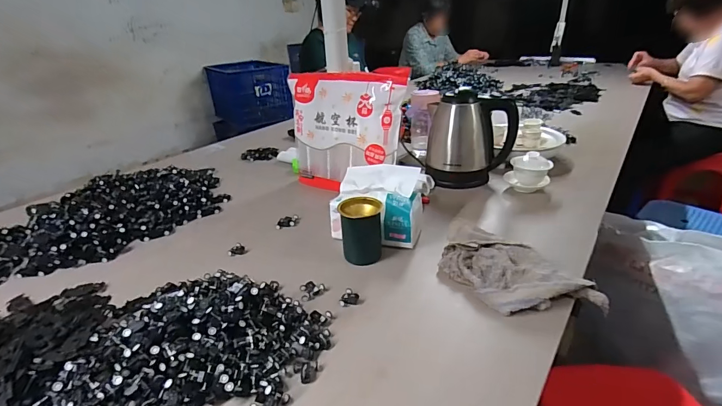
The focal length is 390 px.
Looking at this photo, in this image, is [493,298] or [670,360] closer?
[493,298]

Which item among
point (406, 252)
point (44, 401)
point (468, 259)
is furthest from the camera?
point (406, 252)

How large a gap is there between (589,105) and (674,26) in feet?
2.535

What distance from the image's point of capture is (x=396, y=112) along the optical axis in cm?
84.2

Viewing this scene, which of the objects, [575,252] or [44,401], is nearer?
[44,401]

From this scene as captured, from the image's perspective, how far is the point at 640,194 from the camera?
196.8cm

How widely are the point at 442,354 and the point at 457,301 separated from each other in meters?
0.111

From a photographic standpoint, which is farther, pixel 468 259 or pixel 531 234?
pixel 531 234

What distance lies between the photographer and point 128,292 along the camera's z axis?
2.093ft

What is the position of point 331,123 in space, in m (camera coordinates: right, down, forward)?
(-0.068, -0.185, 0.900)

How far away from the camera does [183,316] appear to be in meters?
0.497

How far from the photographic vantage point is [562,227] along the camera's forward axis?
765 millimetres

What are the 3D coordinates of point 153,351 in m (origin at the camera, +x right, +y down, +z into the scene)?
(-0.245, 0.175, 0.458)

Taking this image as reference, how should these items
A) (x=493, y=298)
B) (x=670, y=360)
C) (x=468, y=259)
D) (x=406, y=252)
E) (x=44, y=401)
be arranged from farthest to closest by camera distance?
1. (x=670, y=360)
2. (x=406, y=252)
3. (x=468, y=259)
4. (x=493, y=298)
5. (x=44, y=401)

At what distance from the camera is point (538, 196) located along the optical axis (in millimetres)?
876

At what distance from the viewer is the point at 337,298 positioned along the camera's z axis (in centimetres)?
60.1

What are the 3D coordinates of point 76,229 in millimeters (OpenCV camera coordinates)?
(-550, 52, 750)

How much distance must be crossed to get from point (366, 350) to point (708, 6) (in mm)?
2213

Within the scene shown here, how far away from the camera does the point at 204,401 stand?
443 millimetres

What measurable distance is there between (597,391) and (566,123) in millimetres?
969

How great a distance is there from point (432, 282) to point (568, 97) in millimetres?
1413

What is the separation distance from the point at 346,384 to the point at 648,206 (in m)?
1.439

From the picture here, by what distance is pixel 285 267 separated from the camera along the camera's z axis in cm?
68.9
